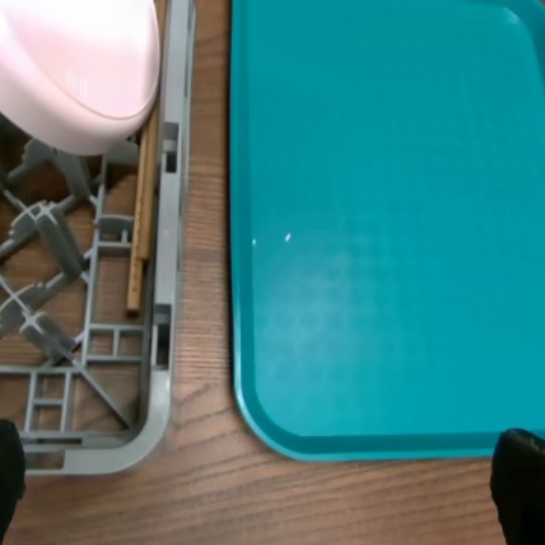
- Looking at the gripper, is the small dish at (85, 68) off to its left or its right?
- left
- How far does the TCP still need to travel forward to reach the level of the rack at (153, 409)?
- about 89 millimetres
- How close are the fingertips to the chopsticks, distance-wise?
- about 246 millimetres
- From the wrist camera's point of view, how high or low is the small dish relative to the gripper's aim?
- up: 57 millimetres
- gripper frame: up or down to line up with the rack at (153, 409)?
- down
